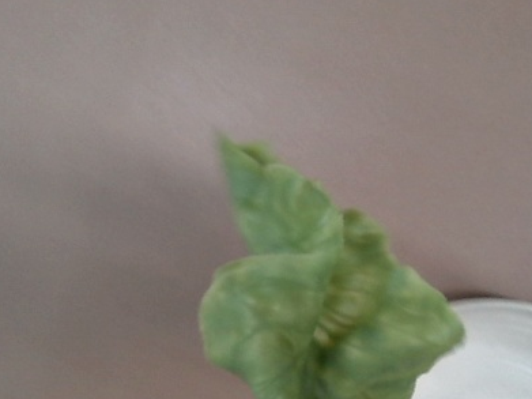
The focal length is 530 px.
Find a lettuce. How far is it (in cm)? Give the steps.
Position in the image: (329, 327)
Edge pixels: (214, 362), (370, 219)
Span in the image = √((370 − 214)² + (362 − 219)²) = 212 px
Actual span ≈ 6.6 cm
Depth = focal length × actual span ÷ span in the image = 530 × 6.6 ÷ 212 = 16.5 cm
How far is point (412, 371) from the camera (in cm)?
15.8
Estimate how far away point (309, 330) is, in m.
0.151
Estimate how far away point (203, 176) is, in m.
0.364
